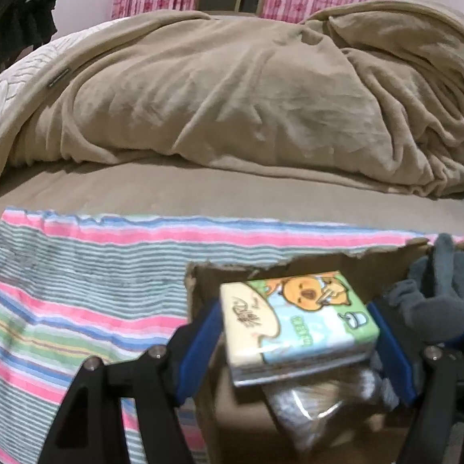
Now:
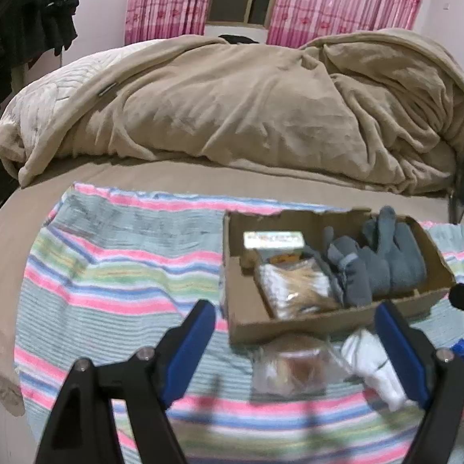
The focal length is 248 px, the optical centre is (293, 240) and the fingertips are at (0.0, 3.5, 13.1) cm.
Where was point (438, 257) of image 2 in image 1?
out of view
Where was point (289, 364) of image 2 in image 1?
out of view
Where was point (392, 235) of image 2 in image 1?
[454, 274]
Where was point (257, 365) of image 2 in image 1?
out of view
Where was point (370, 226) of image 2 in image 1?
[421, 265]
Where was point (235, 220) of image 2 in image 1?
[208, 277]
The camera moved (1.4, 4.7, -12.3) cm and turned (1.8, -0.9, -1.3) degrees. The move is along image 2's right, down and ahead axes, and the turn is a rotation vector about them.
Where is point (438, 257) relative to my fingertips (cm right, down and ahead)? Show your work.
In image 1: out of view, so can't triangulate
Depth ≈ 27.7 cm
Right of the camera ≈ 18.6 cm
Down from the camera ≈ 2.1 cm
Offset = (right, down, depth) − fingertips = (18.6, 2.1, 27.7) − (0.0, 3.5, 13.1) = (18.6, -1.4, 14.6) cm
Between the fingers? no
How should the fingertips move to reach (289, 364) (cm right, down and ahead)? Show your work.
In image 1: out of view, so can't triangulate
Depth ≈ 17.5 cm
Right of the camera ≈ -0.3 cm
Down from the camera ≈ 9.6 cm
Offset = (right, down, depth) − fingertips = (-0.3, 9.6, 17.5) − (0.0, 3.5, 13.1) = (-0.3, 6.1, 4.4) cm
Between the fingers? no
